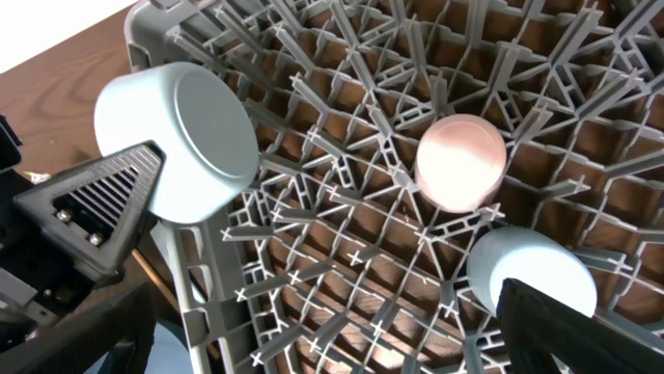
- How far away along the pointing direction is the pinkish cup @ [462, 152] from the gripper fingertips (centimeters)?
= 14.2
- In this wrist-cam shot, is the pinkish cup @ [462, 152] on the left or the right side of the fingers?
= right
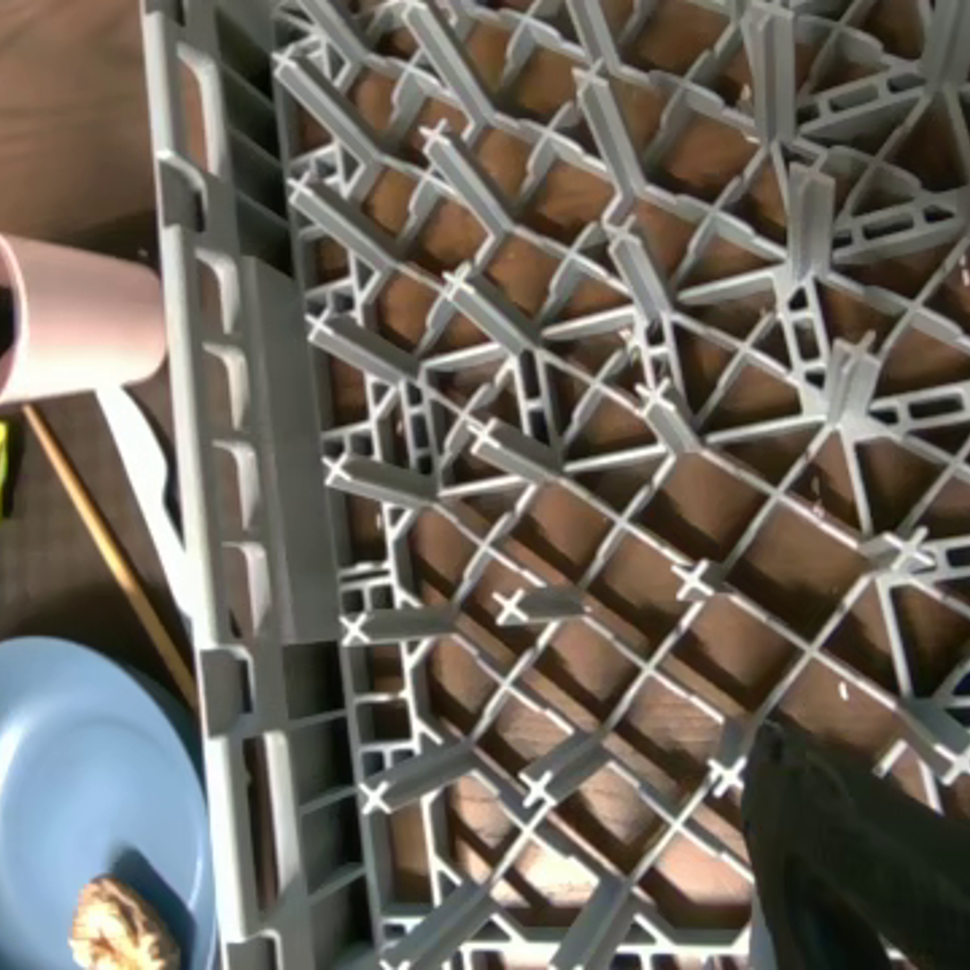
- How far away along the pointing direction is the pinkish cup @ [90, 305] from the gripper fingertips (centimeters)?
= 31.8
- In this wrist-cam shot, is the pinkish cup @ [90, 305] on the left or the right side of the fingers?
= left
